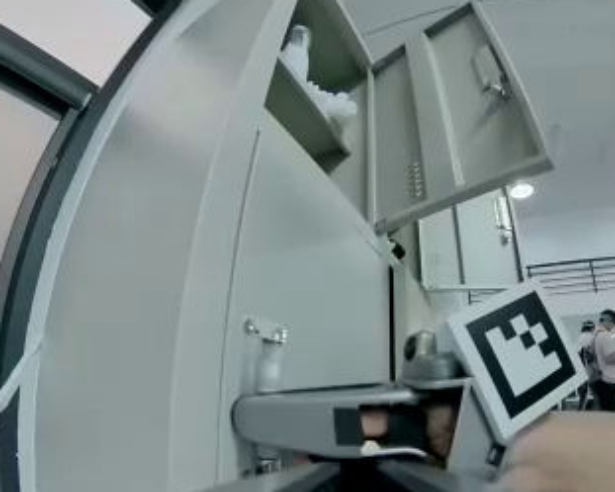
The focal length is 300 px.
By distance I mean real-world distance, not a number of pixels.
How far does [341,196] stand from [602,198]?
673.2cm

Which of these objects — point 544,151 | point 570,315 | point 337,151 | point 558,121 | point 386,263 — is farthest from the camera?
point 570,315

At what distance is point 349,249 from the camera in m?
0.345

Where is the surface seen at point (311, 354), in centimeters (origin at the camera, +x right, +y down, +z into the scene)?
(0.2, 9.0, 24.0)

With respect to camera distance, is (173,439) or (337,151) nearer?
(173,439)

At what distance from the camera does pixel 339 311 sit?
0.296m

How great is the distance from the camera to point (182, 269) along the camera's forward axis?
0.545 feet

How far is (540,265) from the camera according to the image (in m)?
5.008

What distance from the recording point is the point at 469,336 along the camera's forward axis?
4.88 inches

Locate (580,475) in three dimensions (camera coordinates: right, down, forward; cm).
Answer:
(15.2, 12.1, 9.2)

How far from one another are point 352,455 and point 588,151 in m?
5.879

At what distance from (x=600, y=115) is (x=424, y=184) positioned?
5108mm

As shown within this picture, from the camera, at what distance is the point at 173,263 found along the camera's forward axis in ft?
0.559

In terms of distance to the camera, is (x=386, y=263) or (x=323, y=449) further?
(x=386, y=263)

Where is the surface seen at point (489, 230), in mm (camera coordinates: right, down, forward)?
(449, -58, 678)

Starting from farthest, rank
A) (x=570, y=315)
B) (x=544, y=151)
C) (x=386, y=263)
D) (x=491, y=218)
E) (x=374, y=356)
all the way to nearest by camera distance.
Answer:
1. (x=570, y=315)
2. (x=491, y=218)
3. (x=386, y=263)
4. (x=374, y=356)
5. (x=544, y=151)

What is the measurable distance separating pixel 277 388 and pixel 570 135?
216.94 inches

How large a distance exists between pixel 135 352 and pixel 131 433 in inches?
1.76

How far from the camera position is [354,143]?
56.1cm

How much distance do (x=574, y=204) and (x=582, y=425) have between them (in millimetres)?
6806

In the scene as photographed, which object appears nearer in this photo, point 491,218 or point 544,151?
point 544,151

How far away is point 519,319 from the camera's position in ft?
0.412

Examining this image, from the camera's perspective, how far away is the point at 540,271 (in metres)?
5.069
